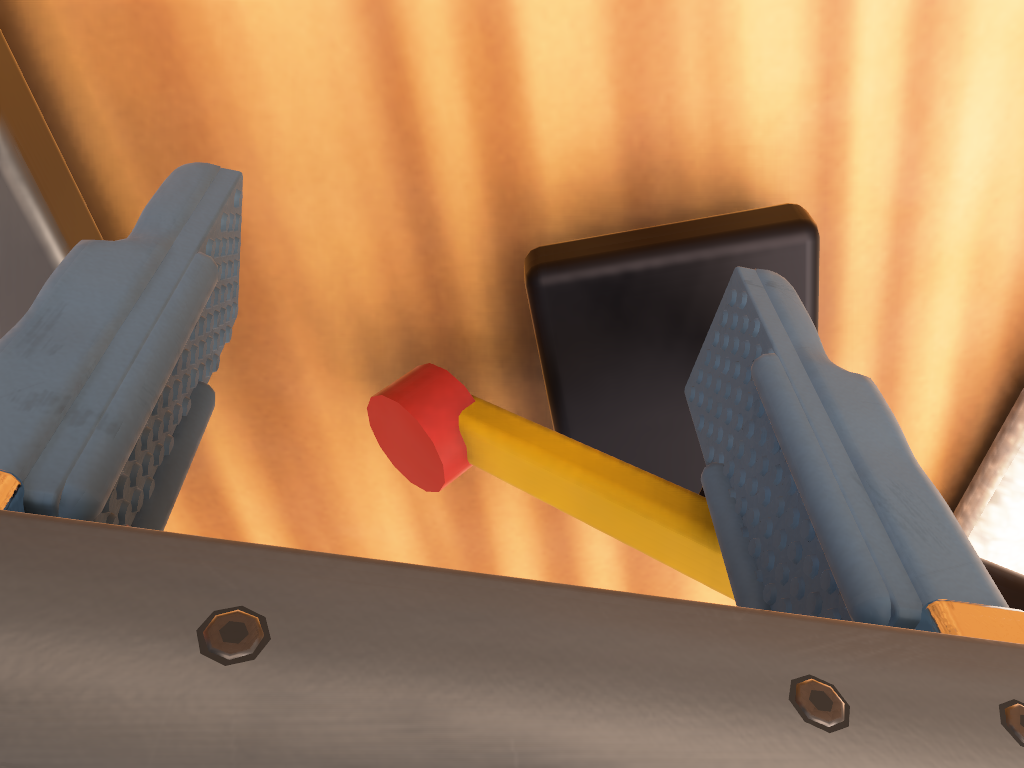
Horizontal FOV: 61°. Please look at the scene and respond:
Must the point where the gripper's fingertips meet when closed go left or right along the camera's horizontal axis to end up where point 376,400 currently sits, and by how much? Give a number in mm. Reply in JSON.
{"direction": "left", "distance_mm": 25}

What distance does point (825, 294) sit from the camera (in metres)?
0.204

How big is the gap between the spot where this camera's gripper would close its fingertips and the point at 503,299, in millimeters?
52

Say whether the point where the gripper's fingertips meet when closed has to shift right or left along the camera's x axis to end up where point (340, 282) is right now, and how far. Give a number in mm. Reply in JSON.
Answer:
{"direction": "left", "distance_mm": 35}

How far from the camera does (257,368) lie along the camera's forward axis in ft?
0.702

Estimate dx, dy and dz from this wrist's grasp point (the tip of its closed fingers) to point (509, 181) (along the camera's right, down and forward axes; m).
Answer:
(0.004, -0.027, 0.035)

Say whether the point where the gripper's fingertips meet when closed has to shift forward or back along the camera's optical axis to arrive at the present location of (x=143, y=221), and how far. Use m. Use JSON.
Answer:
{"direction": "back", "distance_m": 0.032}

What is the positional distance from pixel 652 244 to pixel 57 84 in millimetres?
124

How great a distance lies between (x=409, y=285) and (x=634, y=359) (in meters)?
0.055

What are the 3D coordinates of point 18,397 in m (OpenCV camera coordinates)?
(-0.049, 0.001, 0.086)

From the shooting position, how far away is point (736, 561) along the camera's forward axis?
0.411 feet

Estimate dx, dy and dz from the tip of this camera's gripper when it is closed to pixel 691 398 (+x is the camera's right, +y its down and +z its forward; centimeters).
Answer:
(3.8, 1.9, 0.7)

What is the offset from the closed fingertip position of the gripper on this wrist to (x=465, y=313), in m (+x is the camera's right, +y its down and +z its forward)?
(-0.006, 0.000, 0.053)

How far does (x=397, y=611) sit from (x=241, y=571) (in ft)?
0.039

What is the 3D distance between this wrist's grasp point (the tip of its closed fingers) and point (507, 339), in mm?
58

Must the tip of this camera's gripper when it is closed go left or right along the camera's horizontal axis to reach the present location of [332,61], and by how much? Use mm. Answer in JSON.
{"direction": "left", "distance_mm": 31}

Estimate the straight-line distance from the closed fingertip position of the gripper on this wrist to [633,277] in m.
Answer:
0.038

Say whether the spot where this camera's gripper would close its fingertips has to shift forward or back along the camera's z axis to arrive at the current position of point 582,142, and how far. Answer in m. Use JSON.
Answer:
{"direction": "forward", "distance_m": 0.030}

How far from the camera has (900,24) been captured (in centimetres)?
17.0

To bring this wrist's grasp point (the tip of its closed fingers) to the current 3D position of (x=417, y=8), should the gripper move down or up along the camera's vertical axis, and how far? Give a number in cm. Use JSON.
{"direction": "up", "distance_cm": 5.6}
